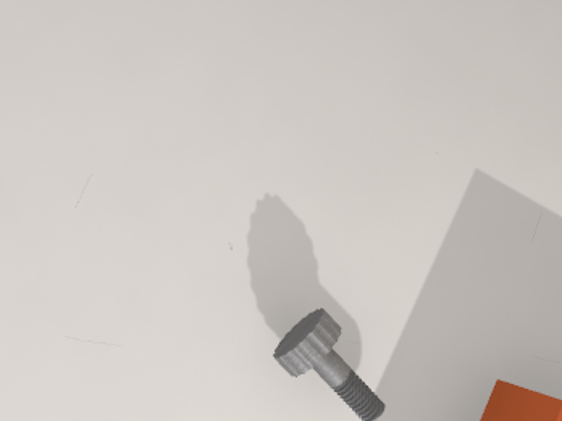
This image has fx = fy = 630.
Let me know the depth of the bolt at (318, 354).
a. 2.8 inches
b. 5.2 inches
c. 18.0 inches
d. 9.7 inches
d
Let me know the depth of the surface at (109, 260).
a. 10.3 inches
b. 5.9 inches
a
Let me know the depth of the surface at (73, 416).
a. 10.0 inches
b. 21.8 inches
a
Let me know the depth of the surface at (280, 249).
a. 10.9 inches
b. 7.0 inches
a
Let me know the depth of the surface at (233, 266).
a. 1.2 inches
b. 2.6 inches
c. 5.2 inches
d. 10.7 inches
d
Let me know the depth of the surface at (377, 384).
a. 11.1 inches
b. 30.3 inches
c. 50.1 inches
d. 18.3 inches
a
